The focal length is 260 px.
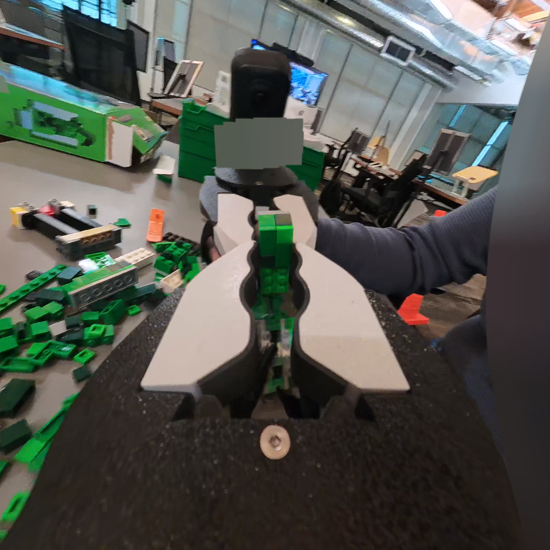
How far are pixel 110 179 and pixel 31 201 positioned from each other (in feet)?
0.424

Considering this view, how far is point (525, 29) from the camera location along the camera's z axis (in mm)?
3622

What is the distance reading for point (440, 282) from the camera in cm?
37.9

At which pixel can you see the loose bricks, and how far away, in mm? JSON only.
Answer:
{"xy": [32, 328], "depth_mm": 159}

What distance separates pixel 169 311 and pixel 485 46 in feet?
20.918

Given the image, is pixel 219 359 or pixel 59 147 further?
pixel 59 147

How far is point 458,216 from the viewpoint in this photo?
351 millimetres

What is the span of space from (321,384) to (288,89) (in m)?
0.203

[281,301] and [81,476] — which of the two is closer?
[81,476]

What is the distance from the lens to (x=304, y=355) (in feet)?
0.236

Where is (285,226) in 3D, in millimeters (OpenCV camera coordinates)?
(5, -23, 121)

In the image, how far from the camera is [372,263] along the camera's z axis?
1.161ft

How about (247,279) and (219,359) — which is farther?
(247,279)

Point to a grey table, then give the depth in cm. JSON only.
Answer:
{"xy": [75, 186], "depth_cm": 33.3}

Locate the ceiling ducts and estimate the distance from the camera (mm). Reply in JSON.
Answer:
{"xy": [380, 1], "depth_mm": 3867}

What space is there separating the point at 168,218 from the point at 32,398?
0.838 feet

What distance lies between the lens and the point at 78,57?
155.2 centimetres

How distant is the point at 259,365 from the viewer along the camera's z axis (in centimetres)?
17.6

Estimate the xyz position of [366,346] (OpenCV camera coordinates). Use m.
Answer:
(0.026, 0.020, 0.075)

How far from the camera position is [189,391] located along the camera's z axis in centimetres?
6.4
